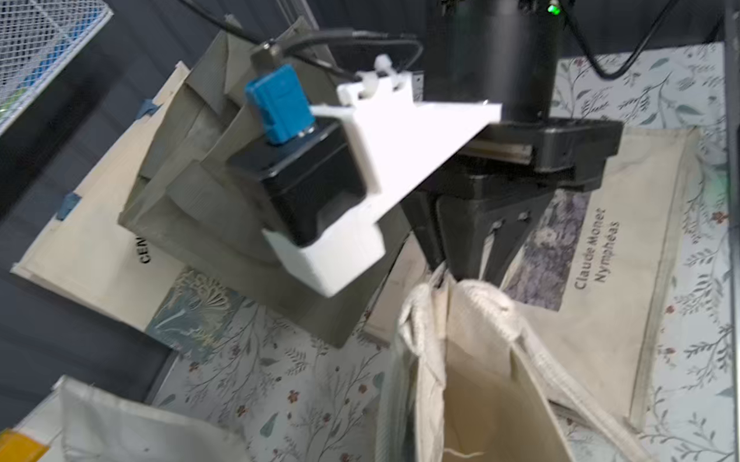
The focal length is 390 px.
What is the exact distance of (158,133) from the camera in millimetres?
437

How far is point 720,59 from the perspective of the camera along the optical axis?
0.544 metres

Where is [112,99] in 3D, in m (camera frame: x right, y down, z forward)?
(-0.349, -0.163, 0.574)

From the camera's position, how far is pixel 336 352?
0.523 meters

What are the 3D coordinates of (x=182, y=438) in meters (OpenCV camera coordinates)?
(-0.205, 0.214, 0.421)

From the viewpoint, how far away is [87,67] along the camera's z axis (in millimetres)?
547

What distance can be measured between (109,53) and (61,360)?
1.274 ft

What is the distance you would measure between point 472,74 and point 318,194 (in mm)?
81

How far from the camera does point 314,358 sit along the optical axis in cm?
53.2

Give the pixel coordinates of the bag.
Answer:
[491,406]

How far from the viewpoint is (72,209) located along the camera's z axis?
51.1 cm

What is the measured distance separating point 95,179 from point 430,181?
1.745ft

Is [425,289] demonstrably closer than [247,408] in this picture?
Yes

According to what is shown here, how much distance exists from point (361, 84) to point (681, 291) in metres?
0.442

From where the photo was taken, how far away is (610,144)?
0.511ft

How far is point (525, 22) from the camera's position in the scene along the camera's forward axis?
0.480 ft

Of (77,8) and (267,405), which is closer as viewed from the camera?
(77,8)

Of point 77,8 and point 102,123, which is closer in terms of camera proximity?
point 77,8
